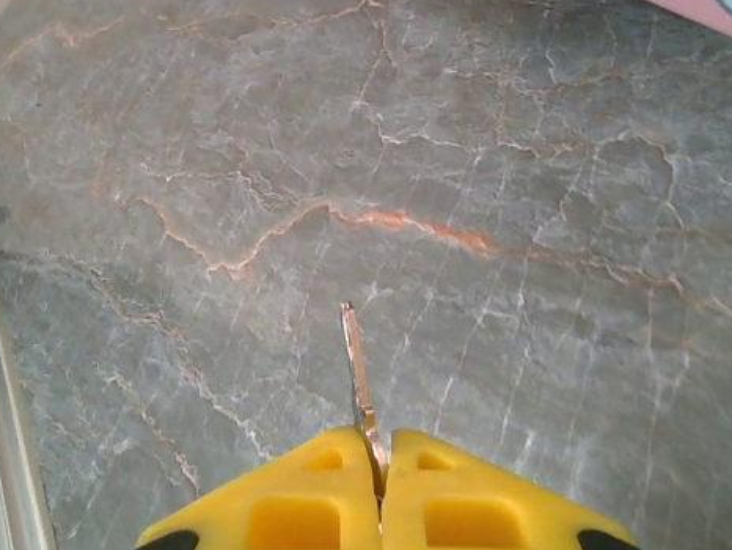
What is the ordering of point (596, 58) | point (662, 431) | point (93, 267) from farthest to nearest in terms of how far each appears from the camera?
point (93, 267) → point (596, 58) → point (662, 431)

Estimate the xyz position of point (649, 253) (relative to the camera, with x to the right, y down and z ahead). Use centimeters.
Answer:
(7.1, -0.5, 15.0)

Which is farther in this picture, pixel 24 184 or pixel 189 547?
pixel 24 184

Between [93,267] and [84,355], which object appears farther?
[93,267]

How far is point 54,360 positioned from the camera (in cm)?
29.1

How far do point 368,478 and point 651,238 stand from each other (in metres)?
0.108

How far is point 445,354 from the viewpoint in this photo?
0.572ft

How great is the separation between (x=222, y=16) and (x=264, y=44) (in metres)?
0.052

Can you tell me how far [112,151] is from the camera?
0.332 metres

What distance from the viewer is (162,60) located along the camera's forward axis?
0.335 meters

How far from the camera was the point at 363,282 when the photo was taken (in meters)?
0.200

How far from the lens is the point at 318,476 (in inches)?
3.07

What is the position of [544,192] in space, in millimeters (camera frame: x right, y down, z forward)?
(51, -24, 173)

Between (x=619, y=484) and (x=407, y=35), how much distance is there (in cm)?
16.9

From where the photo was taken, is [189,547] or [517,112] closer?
[189,547]

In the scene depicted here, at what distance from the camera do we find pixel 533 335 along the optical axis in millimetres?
161

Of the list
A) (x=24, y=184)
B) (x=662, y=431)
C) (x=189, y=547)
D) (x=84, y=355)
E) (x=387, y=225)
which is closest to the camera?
(x=189, y=547)

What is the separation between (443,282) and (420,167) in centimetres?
4.3

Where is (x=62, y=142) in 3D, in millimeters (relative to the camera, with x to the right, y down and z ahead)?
(-186, -81, 375)

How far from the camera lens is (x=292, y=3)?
28.1cm

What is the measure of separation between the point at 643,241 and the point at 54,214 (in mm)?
312

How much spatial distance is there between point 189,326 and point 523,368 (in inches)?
5.42

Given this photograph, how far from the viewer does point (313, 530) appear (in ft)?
0.246
